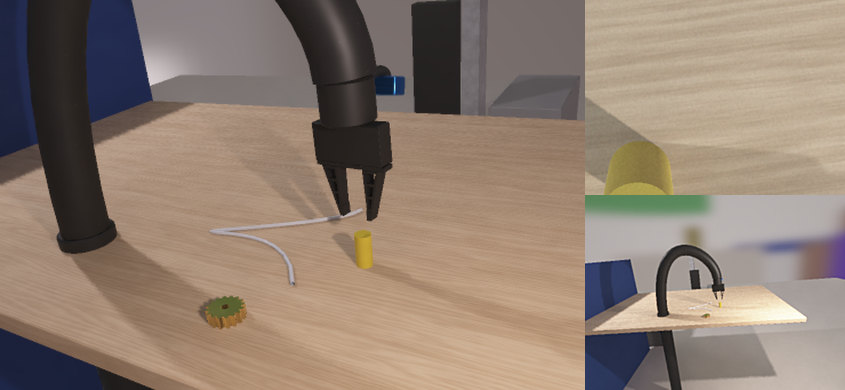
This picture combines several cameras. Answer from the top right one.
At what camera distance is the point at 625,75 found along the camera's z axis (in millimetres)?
206

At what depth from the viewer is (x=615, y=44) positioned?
20.3cm

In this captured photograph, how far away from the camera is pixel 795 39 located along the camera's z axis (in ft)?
0.689

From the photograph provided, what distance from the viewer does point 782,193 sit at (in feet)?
0.724
